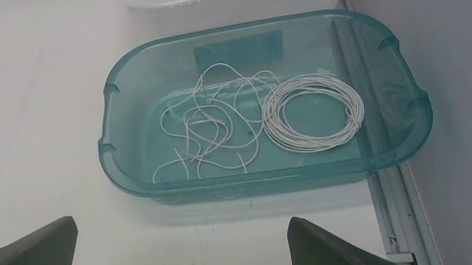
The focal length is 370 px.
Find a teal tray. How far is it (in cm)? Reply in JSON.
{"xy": [347, 44], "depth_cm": 51.7}
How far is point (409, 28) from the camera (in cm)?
45.7
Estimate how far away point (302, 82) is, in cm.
53.7
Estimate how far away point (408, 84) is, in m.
0.419
